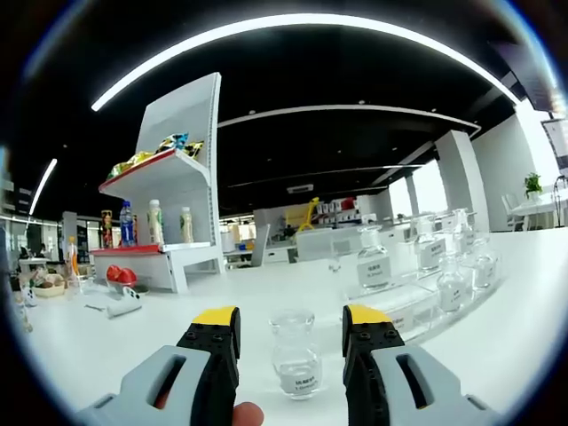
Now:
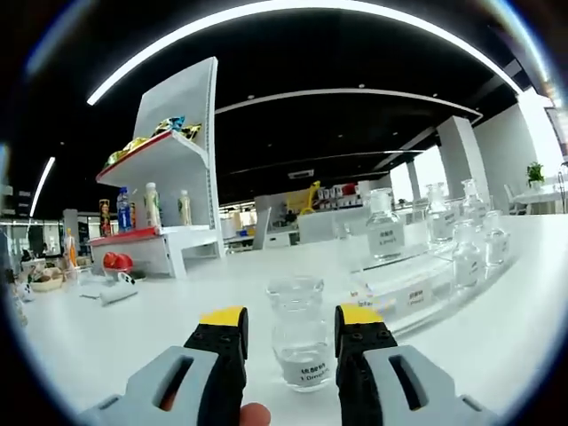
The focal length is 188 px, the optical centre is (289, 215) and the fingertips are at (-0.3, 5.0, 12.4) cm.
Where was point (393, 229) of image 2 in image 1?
[380, 263]
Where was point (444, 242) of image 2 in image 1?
[430, 271]
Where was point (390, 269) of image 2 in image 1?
[377, 298]
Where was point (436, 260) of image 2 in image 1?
[419, 290]
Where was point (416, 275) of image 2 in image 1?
[400, 303]
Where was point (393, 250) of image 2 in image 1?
[381, 281]
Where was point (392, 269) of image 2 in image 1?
[378, 298]
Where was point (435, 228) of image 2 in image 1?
[422, 259]
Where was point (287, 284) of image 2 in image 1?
[286, 317]
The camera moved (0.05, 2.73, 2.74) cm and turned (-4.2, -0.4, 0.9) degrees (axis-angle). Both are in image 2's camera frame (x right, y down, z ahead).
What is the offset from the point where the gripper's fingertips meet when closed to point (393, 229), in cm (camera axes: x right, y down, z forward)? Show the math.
In image 1: (380, 263)
Lens distortion: too large to triangulate
Estimated depth ≈ 20.0 cm
Right of the camera ≈ 12.4 cm
Down from the camera ≈ 1.6 cm
Offset = (right, down, depth) − fingertips = (12.4, 1.6, 20.0) − (-0.3, 5.0, 12.4) = (12.7, -3.4, 7.6) cm
Is that point where the fingertips would close? no
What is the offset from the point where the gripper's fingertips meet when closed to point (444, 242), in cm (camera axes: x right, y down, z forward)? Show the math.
In image 1: (430, 271)
Lens distortion: too large to triangulate
Estimated depth ≈ 18.4 cm
Right of the camera ≈ 20.4 cm
Down from the camera ≈ 3.6 cm
Offset = (right, down, depth) − fingertips = (20.4, 3.6, 18.4) − (-0.3, 5.0, 12.4) = (20.7, -1.4, 6.0) cm
Is that point where the fingertips would close? no
